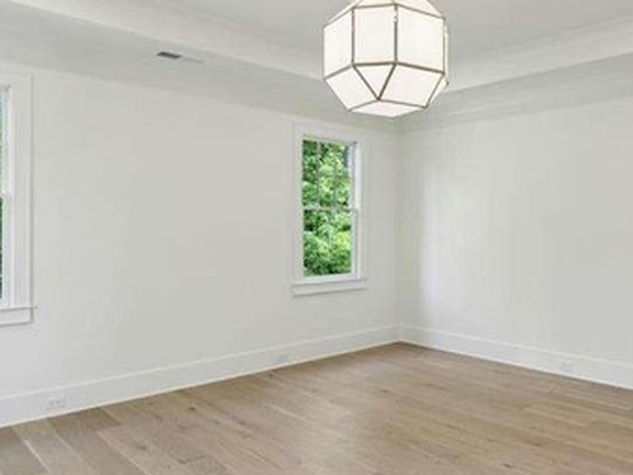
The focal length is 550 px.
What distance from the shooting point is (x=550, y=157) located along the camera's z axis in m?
5.09

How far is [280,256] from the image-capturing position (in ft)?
18.3

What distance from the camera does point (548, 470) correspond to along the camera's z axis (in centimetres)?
306

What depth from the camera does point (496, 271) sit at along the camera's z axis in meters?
5.59

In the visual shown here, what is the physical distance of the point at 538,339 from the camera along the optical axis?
521cm

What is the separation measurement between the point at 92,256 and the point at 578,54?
13.6 feet

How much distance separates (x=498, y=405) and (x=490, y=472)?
4.02ft

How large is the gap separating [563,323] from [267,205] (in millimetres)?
3075

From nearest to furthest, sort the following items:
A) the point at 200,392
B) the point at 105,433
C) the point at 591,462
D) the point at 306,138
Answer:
the point at 591,462
the point at 105,433
the point at 200,392
the point at 306,138

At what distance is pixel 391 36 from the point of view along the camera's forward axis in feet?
8.28

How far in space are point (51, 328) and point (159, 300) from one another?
82cm

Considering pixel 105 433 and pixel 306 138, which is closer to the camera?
pixel 105 433

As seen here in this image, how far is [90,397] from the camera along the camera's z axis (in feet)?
14.7

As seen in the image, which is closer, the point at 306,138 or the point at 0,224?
the point at 0,224

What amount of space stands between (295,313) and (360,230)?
4.12ft

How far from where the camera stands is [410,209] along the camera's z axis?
6533 millimetres

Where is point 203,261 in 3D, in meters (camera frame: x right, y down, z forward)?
(-0.98, 0.21, 5.10)

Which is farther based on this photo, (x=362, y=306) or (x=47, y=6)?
(x=362, y=306)

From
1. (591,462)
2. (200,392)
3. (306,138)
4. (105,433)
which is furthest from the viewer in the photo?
(306,138)

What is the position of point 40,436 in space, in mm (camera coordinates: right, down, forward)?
(-1792, 1310, 3921)

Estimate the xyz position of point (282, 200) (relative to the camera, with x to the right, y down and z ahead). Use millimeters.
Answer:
(-315, -379, 5585)

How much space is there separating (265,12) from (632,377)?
425cm

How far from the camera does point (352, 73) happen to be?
2.66 meters
